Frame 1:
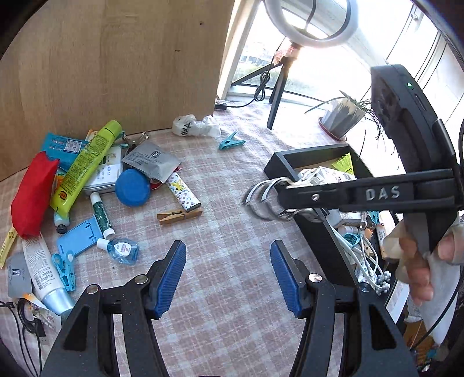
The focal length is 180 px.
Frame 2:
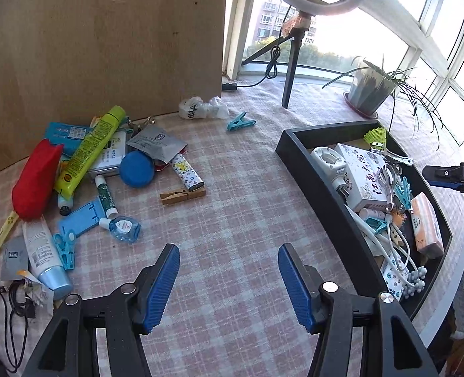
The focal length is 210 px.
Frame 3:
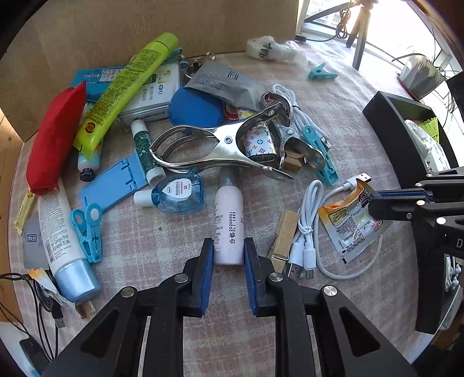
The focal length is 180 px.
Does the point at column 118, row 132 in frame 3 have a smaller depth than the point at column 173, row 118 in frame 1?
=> Yes.
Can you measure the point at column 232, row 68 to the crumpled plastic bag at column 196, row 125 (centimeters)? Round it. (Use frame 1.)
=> 20 centimetres.
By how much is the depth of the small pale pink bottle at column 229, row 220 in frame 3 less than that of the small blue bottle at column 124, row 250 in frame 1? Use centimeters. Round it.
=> 5 centimetres.
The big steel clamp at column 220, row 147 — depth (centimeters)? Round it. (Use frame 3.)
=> 12 centimetres.
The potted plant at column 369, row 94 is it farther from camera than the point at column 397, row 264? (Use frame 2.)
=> Yes.
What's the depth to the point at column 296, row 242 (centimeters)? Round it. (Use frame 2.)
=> 25 centimetres.
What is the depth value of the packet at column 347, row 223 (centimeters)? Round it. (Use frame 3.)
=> 13 centimetres.
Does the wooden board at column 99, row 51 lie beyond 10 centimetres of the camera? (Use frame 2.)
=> Yes.
